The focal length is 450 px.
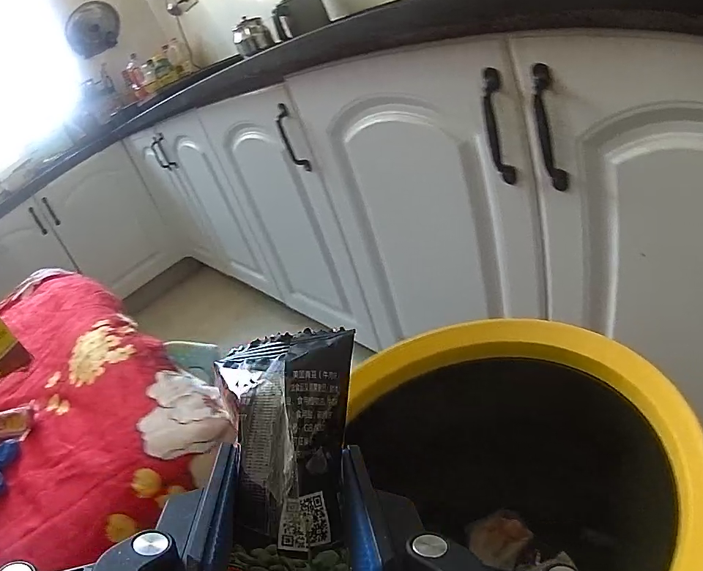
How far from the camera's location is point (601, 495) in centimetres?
27.6

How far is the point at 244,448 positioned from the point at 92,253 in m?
1.793

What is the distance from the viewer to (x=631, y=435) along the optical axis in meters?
0.240

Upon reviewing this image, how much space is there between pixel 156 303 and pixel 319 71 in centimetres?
144.9

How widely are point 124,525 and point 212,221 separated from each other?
4.001 ft

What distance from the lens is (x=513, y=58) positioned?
0.372 metres

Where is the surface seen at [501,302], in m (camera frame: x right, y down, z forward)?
(0.205, 0.019, 0.589)

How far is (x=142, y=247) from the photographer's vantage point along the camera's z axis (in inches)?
67.47

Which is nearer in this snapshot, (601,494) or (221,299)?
(601,494)

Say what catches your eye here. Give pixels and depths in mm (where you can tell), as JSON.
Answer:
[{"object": "yellow-rimmed bin", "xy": [681, 424]}, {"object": "black snack packet", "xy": [293, 432], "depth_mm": 99}]

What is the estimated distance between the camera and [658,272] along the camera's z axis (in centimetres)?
37.0

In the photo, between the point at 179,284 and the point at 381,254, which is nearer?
the point at 381,254

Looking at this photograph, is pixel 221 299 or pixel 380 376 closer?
pixel 380 376

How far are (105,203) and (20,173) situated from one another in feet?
1.894

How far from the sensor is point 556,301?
50.7 cm

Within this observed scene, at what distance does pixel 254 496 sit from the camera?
0.310ft

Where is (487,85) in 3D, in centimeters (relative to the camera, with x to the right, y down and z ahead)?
(14.0, -20.3, 40.7)

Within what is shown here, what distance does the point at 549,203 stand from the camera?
1.448 feet
